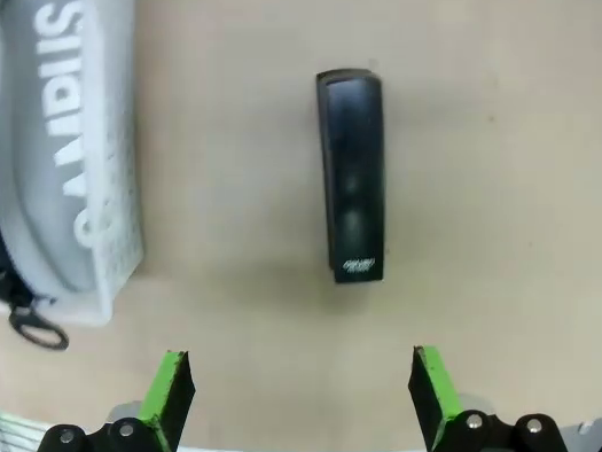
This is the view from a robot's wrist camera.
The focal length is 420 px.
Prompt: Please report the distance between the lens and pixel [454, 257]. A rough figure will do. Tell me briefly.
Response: Depth: 26cm.

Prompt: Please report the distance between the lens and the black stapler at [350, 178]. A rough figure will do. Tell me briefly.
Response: Depth: 20cm.

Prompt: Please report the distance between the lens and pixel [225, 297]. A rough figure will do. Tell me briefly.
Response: Depth: 27cm.

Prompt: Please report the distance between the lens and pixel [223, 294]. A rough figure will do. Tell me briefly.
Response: Depth: 27cm.

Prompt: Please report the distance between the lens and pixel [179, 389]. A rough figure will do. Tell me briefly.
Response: Depth: 13cm.

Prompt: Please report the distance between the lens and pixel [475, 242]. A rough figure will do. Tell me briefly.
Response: Depth: 26cm.

